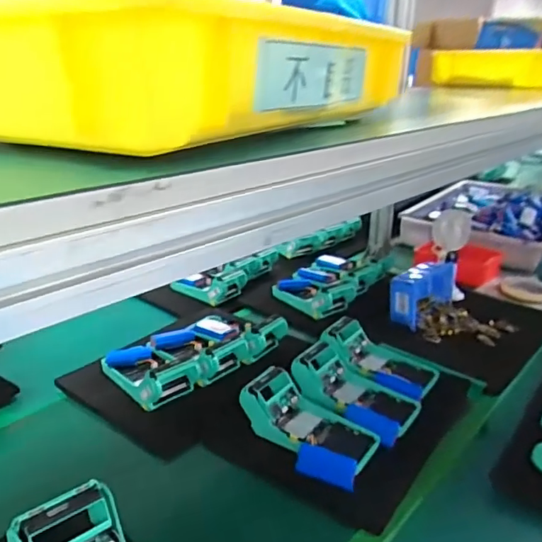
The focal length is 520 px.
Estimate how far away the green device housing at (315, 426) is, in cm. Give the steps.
Opposite edges: (243, 387), (361, 471)
True size ≈ 18.0 cm
Apparent size = √((361 − 243)² + (471 − 387)²) = 145 px
Depth = focal length × true size ÷ apparent size = 520 × 18.0 ÷ 145 = 64.6 cm
